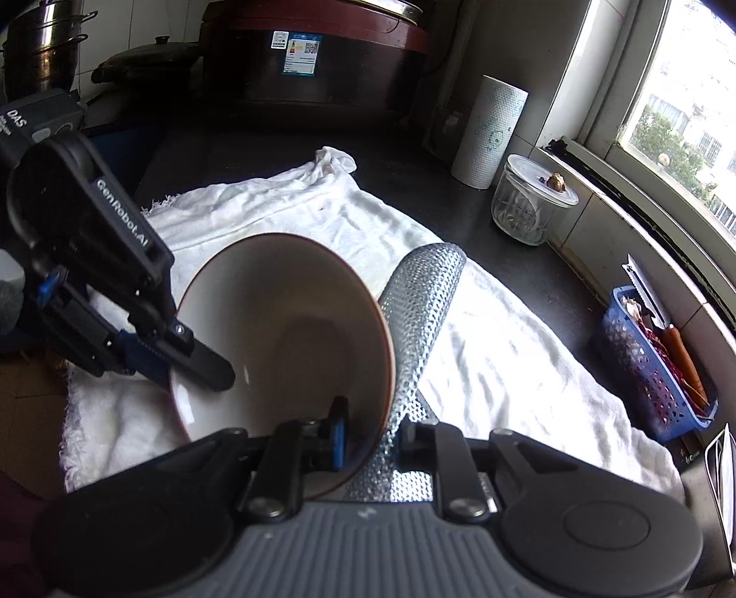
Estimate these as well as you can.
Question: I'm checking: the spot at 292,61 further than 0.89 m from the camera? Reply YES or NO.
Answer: NO

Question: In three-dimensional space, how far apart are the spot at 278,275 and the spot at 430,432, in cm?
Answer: 8.8 cm

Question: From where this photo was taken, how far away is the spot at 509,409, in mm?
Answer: 220 mm

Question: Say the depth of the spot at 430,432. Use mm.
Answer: 95 mm

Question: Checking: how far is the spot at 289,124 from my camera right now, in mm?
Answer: 465 mm

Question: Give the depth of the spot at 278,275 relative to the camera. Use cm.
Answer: 13.9 cm

